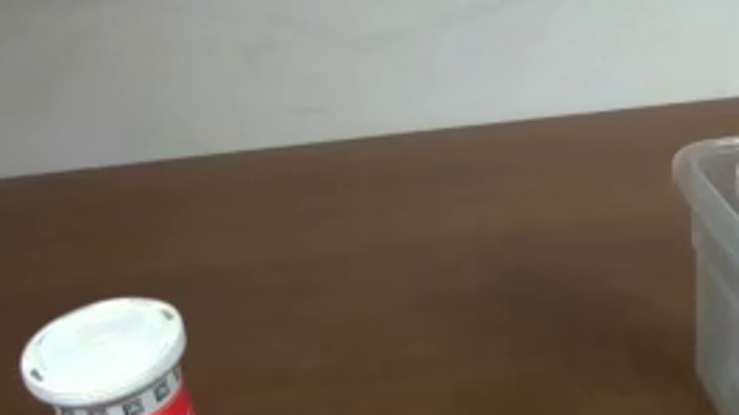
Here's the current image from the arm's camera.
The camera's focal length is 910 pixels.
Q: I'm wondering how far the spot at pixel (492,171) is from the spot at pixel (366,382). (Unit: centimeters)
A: approx 20.9 centimeters
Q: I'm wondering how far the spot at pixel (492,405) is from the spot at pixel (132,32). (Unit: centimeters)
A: approx 36.2 centimeters
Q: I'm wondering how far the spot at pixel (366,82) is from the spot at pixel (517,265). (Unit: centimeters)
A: approx 20.7 centimeters
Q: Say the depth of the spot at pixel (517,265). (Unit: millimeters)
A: 464 millimeters from the camera.
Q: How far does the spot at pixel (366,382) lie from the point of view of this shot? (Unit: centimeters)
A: 39.8 centimeters, roughly.
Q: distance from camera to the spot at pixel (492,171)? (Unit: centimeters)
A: It's about 56.4 centimeters away.
